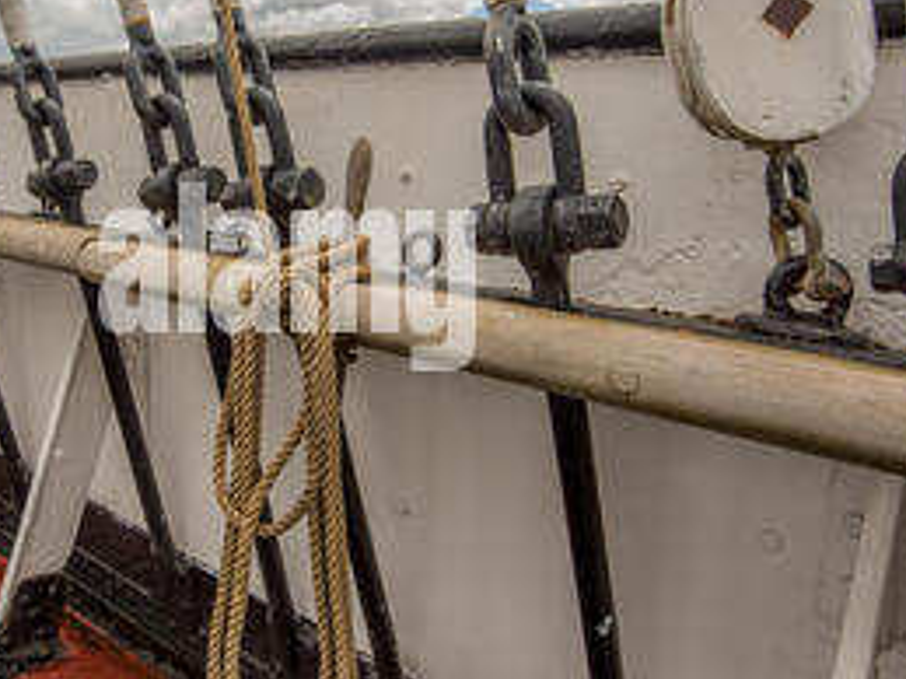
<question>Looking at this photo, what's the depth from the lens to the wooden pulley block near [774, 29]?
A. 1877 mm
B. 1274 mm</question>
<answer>B</answer>
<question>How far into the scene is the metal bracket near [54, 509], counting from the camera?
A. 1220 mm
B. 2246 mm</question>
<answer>B</answer>
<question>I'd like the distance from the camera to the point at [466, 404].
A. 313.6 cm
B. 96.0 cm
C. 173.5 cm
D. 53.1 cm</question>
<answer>C</answer>
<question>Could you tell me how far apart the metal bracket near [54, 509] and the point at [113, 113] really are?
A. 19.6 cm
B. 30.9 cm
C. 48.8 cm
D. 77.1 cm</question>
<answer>D</answer>
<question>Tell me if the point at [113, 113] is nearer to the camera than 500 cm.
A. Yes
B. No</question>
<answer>A</answer>
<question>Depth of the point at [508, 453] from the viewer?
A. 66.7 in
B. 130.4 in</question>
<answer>A</answer>
